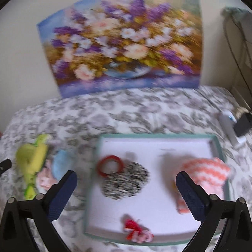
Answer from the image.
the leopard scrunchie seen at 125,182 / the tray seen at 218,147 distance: 23 cm.
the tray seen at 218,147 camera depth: 22 cm.
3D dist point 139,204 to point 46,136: 34 cm.
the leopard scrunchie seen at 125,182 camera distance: 21 cm.
